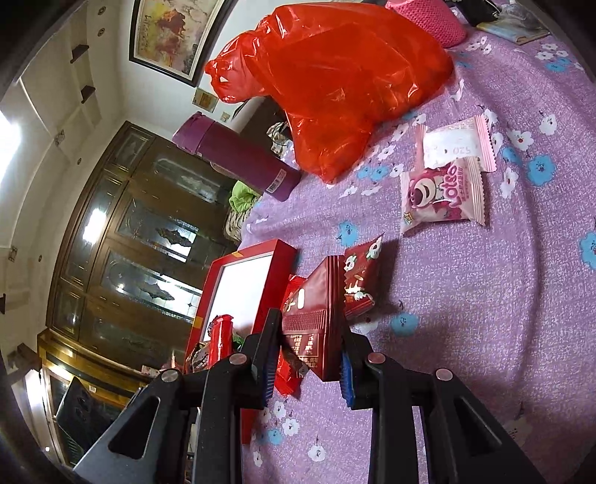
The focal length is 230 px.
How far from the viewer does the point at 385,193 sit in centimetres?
18.4

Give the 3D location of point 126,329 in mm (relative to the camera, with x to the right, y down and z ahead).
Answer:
(-2398, 983, 2285)

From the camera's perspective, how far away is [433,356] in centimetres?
10.9

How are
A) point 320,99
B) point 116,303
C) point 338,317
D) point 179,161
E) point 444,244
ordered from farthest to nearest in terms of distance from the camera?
point 179,161
point 116,303
point 320,99
point 444,244
point 338,317

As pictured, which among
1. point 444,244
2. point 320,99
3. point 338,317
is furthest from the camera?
point 320,99

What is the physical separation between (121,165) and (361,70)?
11.541 ft

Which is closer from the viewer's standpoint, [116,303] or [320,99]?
[320,99]

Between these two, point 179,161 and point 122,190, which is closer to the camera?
point 122,190

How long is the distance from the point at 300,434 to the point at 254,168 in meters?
0.353

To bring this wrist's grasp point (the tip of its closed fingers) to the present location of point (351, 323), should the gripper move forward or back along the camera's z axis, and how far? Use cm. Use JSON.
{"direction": "forward", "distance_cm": 4.2}

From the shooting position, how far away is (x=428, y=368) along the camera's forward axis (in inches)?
4.27

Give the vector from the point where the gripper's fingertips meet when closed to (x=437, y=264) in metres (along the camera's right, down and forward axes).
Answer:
(0.086, -0.031, 0.002)

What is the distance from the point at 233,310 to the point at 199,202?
10.103 feet

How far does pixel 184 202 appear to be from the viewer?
2.839m

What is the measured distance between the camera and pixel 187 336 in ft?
9.056

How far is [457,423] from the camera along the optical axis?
42 mm

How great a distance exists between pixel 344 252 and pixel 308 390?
131 mm

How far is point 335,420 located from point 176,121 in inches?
132.21

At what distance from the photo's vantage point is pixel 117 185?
2255mm

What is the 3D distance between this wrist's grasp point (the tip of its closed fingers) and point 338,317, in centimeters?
4.3

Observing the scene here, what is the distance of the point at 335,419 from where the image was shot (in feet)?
0.459

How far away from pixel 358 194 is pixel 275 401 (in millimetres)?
220

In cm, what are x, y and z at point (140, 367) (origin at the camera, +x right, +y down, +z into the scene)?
(-228.8, 155.6, 233.1)

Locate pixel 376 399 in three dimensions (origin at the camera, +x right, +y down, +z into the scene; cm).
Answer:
(2.4, 4.8, 6.4)

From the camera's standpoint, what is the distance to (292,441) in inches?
6.09

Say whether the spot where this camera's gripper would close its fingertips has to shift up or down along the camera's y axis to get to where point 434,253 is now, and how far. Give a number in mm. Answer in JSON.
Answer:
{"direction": "up", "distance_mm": 38}

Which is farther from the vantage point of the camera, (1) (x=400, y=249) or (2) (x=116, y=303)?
(2) (x=116, y=303)
